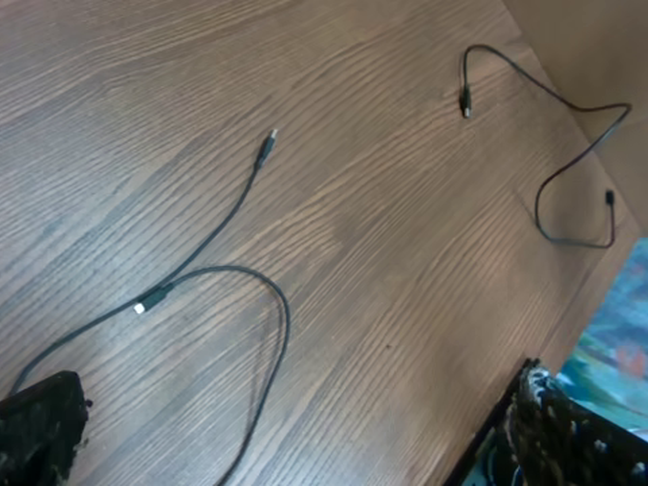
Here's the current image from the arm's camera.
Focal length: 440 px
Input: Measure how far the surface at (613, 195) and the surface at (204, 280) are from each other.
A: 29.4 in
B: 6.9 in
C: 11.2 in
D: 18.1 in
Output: A
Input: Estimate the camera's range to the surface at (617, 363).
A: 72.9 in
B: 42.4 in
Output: B
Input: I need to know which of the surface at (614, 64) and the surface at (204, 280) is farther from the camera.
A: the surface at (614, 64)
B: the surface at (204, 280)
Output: A
